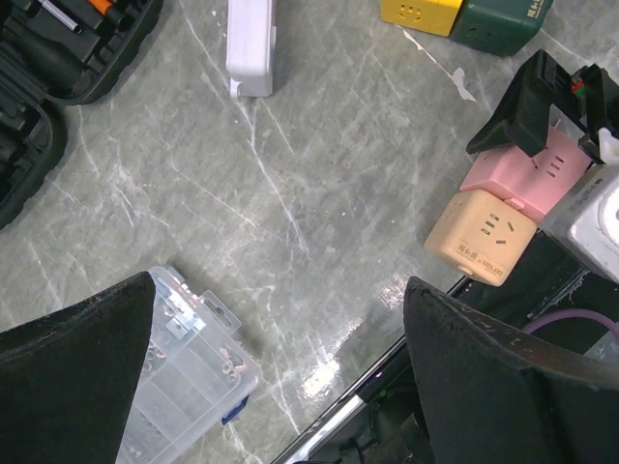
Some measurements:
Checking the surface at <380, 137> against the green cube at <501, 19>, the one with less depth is the green cube at <501, 19>.
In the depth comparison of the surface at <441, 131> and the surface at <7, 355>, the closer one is the surface at <7, 355>.
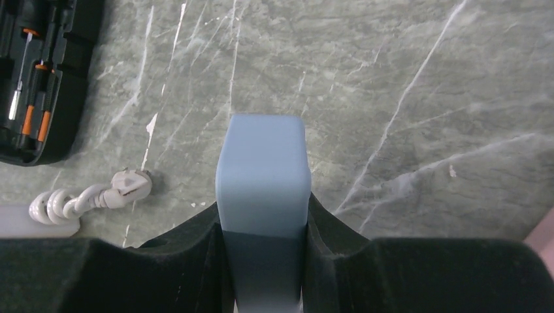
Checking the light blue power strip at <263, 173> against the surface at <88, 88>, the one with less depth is the light blue power strip at <263, 173>.
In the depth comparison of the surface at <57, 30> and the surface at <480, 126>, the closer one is the surface at <480, 126>.
